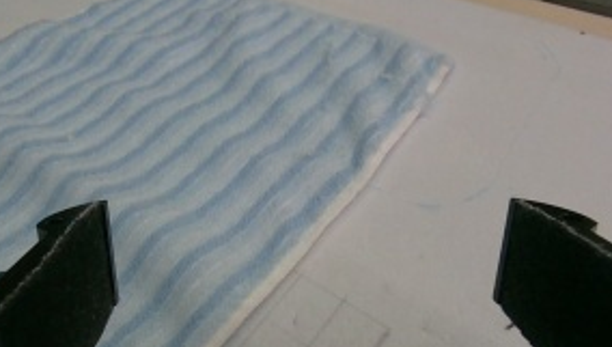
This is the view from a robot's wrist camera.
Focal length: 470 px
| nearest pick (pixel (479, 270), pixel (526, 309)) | pixel (526, 309) |
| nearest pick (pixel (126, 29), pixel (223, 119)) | pixel (223, 119) |
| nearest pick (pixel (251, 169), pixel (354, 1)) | pixel (251, 169) |
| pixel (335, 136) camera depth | 250 millimeters |
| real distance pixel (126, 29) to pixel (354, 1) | 167 millimeters |
